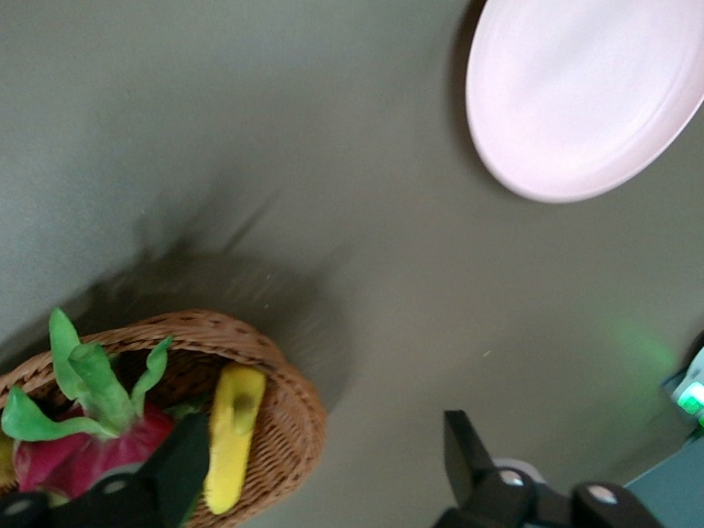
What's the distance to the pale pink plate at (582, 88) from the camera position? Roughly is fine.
31 centimeters.
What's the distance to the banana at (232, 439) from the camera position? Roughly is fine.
35 centimeters.
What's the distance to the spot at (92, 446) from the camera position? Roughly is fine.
28 centimeters.
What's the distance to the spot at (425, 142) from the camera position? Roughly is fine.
32 centimeters.
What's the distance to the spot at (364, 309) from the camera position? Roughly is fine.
39 centimeters.
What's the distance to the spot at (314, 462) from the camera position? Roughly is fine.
38 centimeters.
